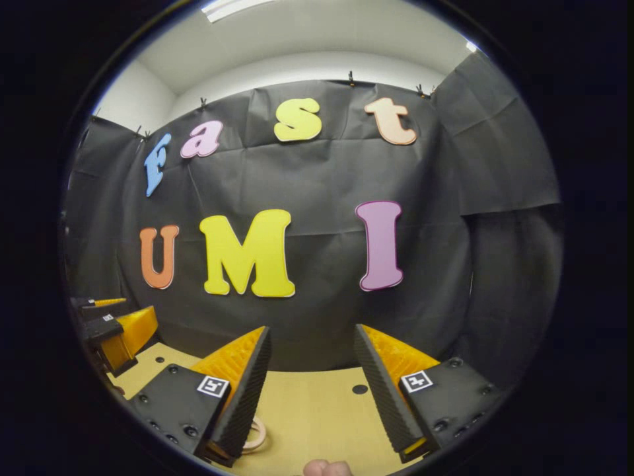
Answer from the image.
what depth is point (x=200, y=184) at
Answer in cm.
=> ~76.2 centimetres
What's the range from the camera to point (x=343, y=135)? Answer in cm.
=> ~75.8 centimetres
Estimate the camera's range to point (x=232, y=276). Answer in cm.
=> ~71.6 centimetres
